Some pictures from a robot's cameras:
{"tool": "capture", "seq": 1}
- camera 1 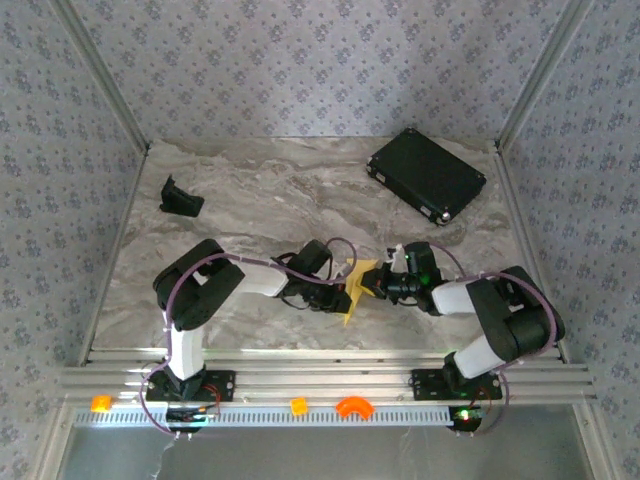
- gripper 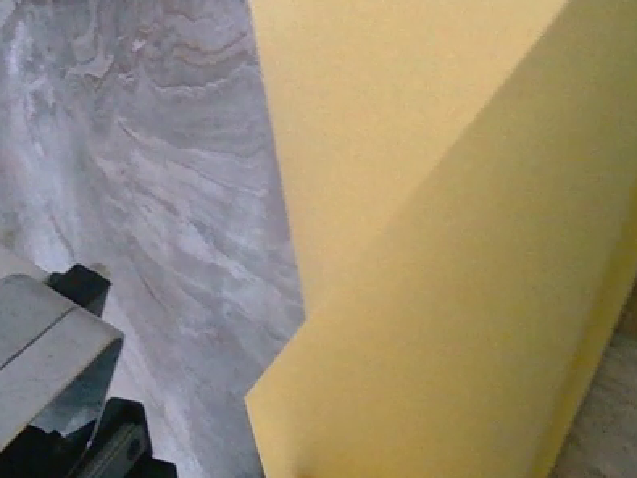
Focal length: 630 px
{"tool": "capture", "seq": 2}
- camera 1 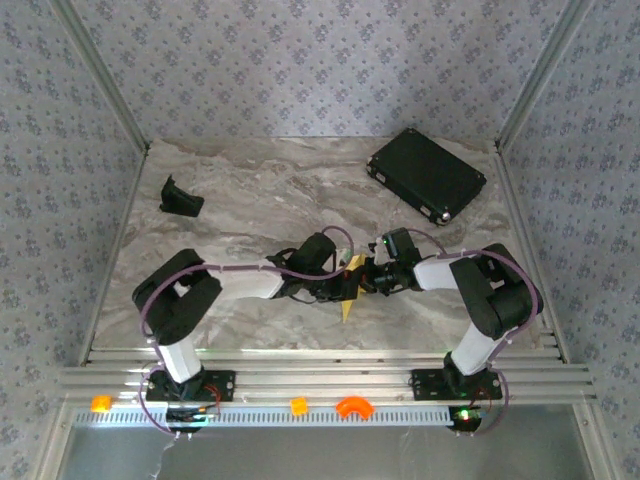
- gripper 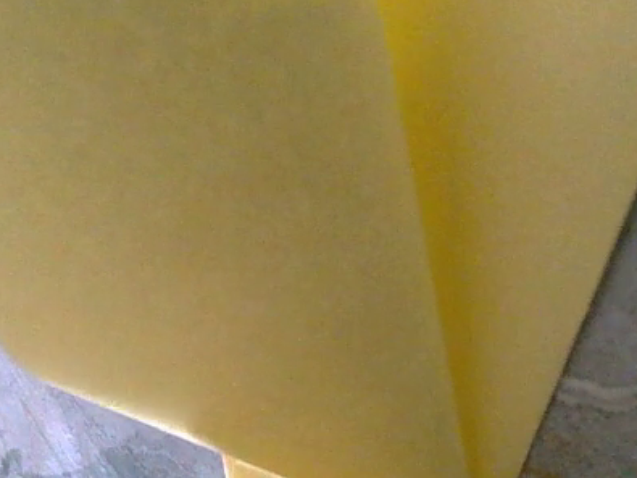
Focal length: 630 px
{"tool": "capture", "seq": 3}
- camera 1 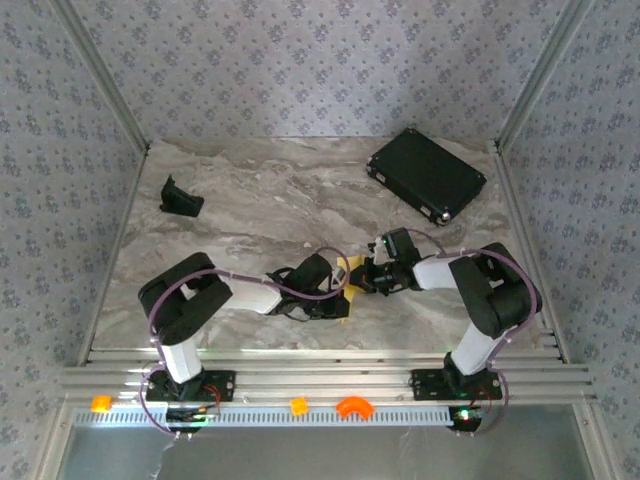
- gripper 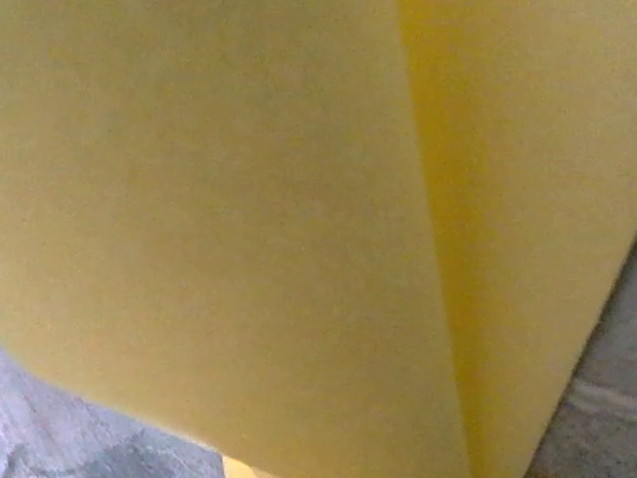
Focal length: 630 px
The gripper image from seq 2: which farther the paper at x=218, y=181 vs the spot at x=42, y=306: the spot at x=42, y=306
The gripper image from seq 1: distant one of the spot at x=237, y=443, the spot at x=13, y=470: the spot at x=237, y=443
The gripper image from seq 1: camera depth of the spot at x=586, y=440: 3.1 inches
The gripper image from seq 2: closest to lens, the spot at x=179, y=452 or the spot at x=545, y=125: the spot at x=545, y=125
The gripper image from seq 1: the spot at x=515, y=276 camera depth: 2.7 inches
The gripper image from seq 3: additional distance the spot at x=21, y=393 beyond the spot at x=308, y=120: 6.2 inches
